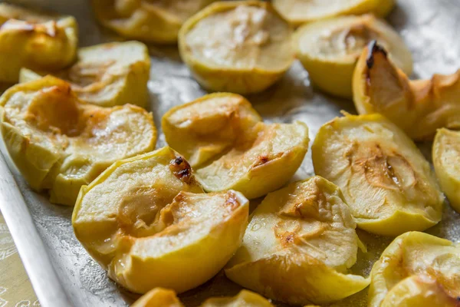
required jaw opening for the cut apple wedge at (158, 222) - 6 centimetres
